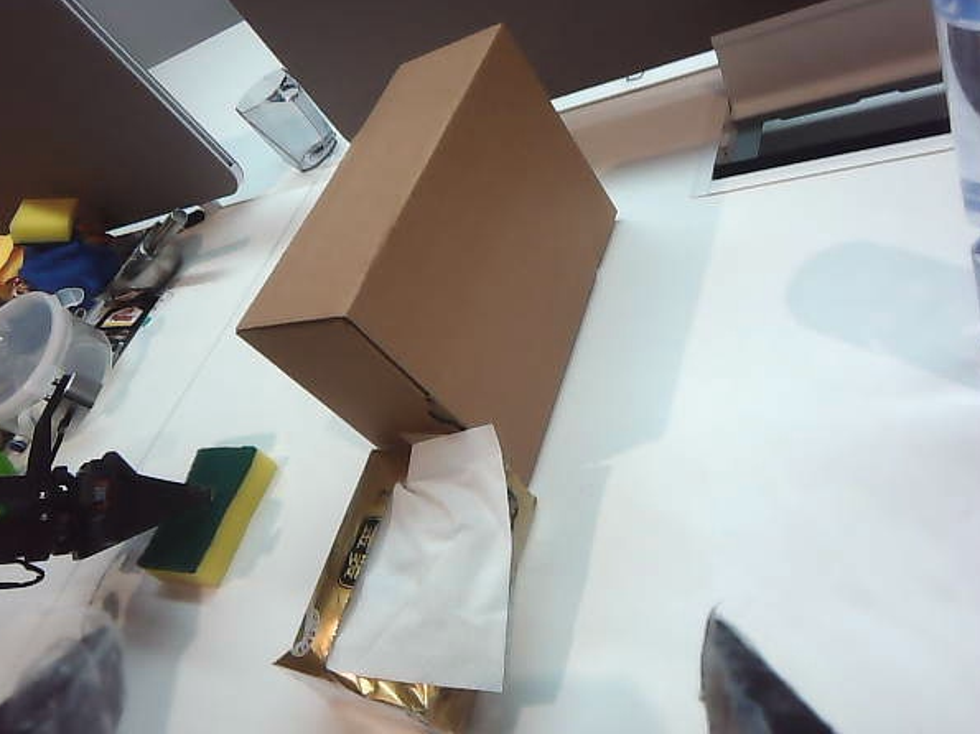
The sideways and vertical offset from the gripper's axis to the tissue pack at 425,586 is 24 mm to the left and 224 mm down.
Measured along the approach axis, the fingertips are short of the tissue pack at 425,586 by 194 mm.
